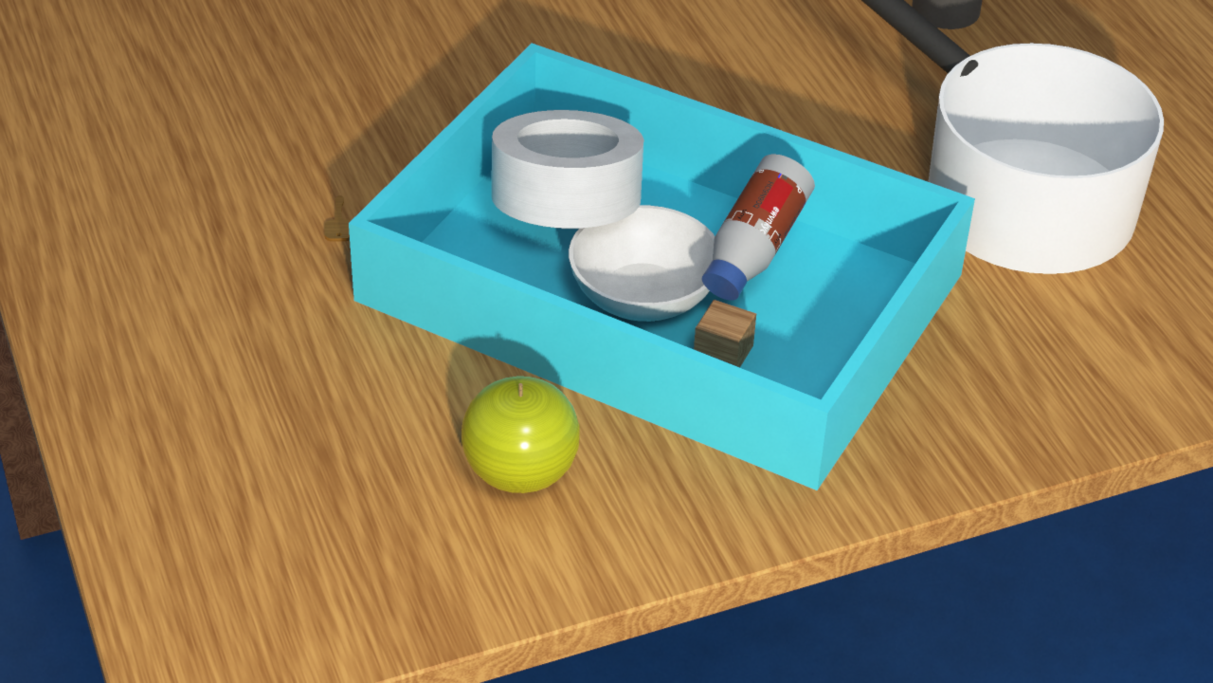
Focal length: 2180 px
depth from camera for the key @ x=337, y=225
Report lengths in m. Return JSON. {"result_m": 1.7}
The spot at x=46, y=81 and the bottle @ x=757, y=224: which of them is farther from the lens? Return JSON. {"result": "spot at x=46, y=81"}
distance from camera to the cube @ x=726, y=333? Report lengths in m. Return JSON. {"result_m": 1.6}
